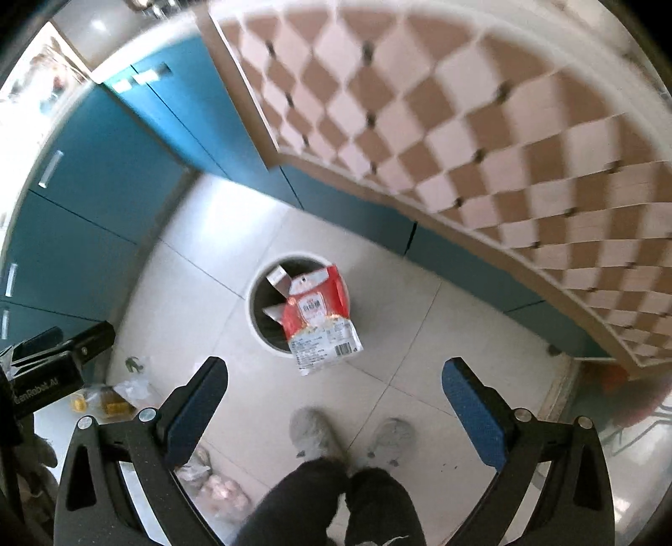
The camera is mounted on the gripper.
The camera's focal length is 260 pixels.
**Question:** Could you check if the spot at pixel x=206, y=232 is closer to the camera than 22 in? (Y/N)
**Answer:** N

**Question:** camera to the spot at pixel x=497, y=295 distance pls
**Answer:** Estimated at 61.2 cm.

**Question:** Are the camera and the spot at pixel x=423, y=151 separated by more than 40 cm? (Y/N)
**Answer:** N

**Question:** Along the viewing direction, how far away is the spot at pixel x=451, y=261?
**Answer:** 57.6 cm.

